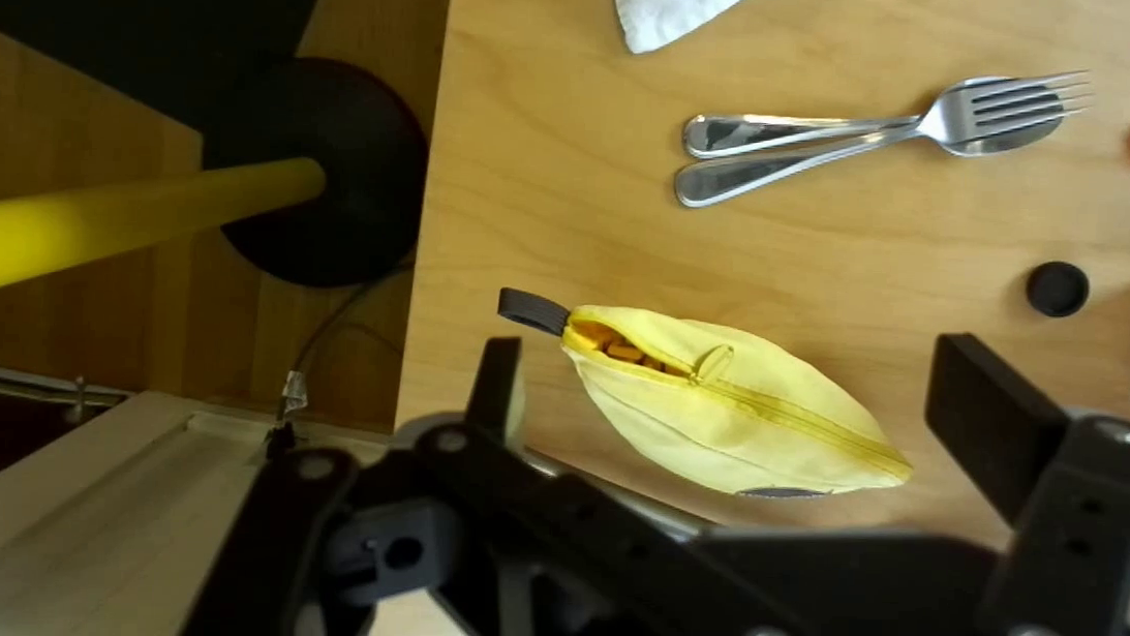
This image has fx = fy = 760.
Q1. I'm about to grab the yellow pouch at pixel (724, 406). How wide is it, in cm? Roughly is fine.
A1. Approximately 8 centimeters

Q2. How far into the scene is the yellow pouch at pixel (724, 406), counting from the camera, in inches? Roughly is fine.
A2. Approximately 16 inches

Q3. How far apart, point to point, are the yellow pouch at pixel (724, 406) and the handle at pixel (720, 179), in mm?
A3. Approximately 125 millimeters

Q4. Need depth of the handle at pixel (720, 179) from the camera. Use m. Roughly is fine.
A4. Approximately 0.42 meters

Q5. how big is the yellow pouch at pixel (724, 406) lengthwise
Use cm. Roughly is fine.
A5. Approximately 19 centimeters

